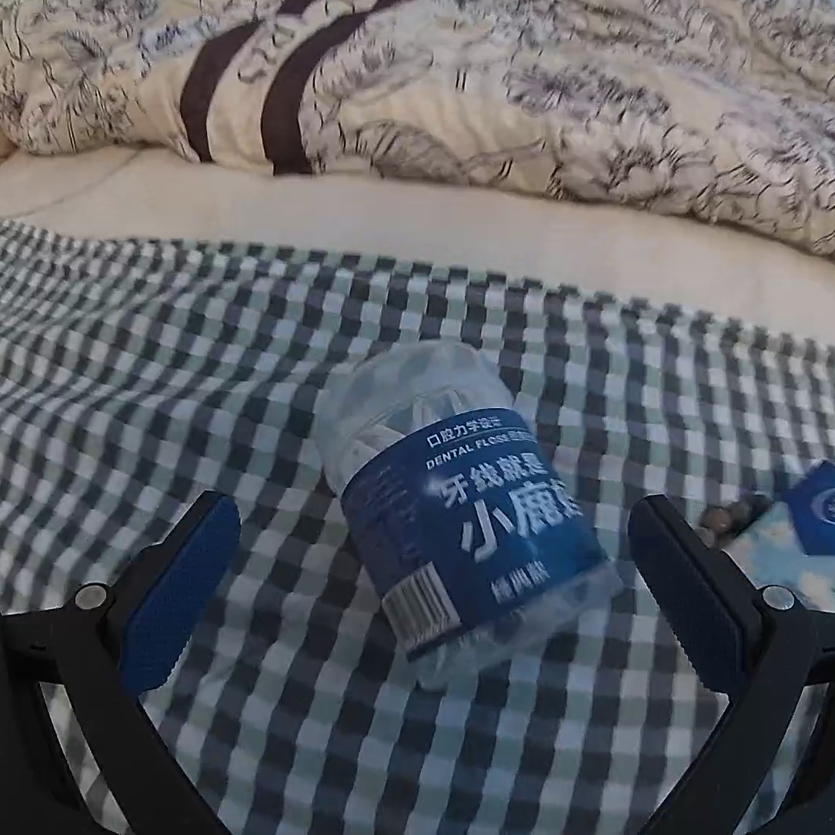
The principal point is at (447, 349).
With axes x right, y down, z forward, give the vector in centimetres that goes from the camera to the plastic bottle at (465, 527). 0.7, 3.7, 10.2
